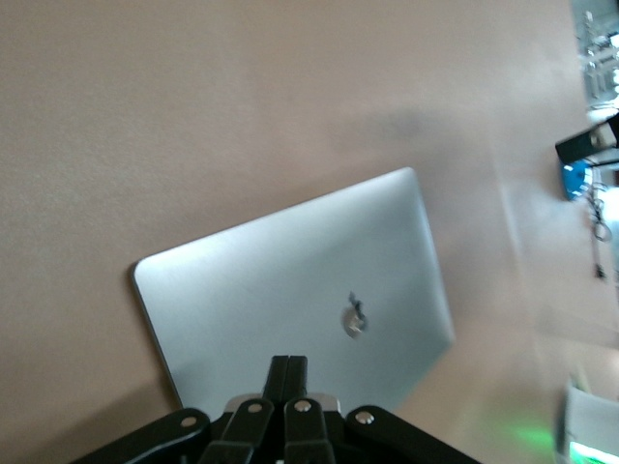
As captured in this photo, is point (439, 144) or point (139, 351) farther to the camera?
point (439, 144)

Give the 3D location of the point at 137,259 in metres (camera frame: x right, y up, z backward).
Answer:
(-0.102, -0.014, -0.217)

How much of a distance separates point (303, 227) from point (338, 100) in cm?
13.2

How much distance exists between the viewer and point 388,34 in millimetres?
411

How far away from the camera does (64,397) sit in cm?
18.7

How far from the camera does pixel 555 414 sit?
2.267 ft

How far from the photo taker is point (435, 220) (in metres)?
0.449

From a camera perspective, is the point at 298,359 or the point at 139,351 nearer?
the point at 298,359

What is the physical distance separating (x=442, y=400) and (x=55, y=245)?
41.3cm

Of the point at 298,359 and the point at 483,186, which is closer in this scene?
the point at 298,359

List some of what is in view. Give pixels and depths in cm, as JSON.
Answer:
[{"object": "lid", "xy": [299, 301], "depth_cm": 29.3}]

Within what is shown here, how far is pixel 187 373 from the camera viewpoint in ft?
0.750

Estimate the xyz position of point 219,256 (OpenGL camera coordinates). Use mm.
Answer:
(-62, -14, -249)

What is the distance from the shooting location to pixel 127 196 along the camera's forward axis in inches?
8.50

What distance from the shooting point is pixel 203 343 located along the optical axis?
0.237 metres

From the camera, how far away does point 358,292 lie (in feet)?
1.115

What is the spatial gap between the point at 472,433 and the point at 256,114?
1.515 feet

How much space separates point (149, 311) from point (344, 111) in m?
0.245
